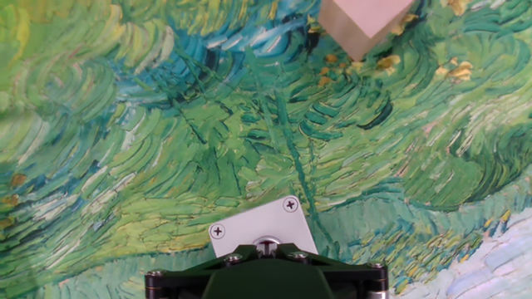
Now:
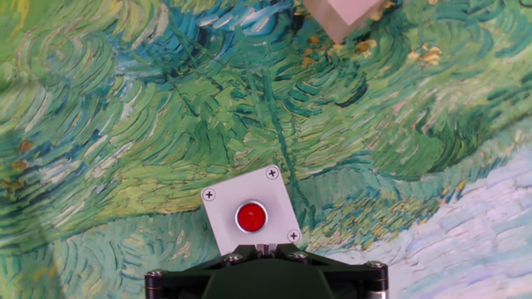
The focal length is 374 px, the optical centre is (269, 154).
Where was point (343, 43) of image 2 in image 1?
[363, 60]
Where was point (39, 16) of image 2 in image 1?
[38, 42]
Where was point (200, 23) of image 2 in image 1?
[208, 45]
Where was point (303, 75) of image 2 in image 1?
[321, 96]
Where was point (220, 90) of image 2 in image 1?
[230, 114]
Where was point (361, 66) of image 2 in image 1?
[384, 84]
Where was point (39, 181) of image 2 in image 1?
[31, 218]
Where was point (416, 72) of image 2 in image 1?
[446, 89]
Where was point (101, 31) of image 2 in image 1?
[103, 56]
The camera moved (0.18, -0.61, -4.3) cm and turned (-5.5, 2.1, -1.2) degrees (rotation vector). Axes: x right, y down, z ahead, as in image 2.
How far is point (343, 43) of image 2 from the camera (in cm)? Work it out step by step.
In image 1: (363, 60)
Lens distortion: small
Without the rotation = (363, 60) rotated by (5.5, -2.1, 1.2) degrees = (353, 24)
Disparity in y = 24 - 43 = -19 px
Pixels from centre = 24 - 154 = -130 px
Depth = (focal length * move down - pixels from centre * move ahead) / disparity = (374 * (-0.61) - (-130) * (-4.3)) / (-19) = (-228.14 - 559) / (-19) = -787.14 / (-19) = 41.4 cm
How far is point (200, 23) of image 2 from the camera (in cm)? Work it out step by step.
In image 1: (208, 45)
Lens distortion: small
Without the rotation = (208, 45) rotated by (5.5, -2.1, 1.2) degrees = (194, 2)
Disparity in y = 2 - 23 = -21 px
Pixels from centre = 2 - 154 = -152 px
Depth = (focal length * move down - pixels from centre * move ahead) / disparity = (374 * (-0.61) - (-152) * (-4.3)) / (-21) = (-228.14 - 653.6) / (-21) = -881.74 / (-21) = 42.0 cm
